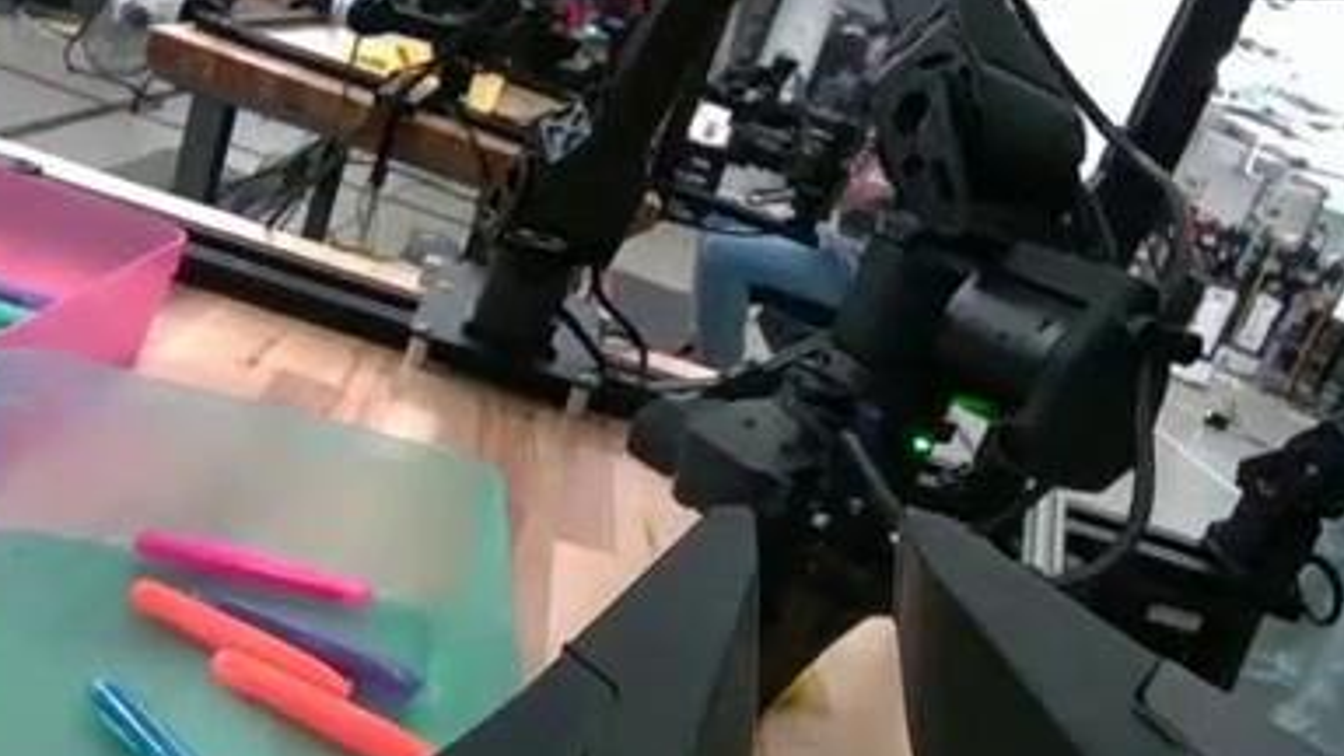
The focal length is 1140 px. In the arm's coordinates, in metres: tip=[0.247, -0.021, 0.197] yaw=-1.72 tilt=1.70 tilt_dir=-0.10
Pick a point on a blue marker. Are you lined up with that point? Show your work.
Blue marker: at (162, 754)
Spot straight below the gripper: below the image
Error right in the image ~ -0.119 m
Error up in the image ~ 0.181 m
Image right, in the arm's axes = (cos(yaw), sin(yaw)) = (cos(-1.72), sin(-1.72)) = (-0.149, -0.989)
Image up, in the arm's axes = (-sin(yaw), cos(yaw)) = (0.989, -0.149)
Move = error right * image right + error up * image up = -0.119 * (-0.149, -0.989) + 0.181 * (0.989, -0.149) = (0.197, 0.091) m
Target = tip + move = (0.247, -0.021) + (0.197, 0.091) = (0.444, 0.070) m
Distance to move = sqrt(0.197**2 + 0.091**2) = 0.217 m
Lined up (within 0.02 m)? 0.217 >= 0.02, so no
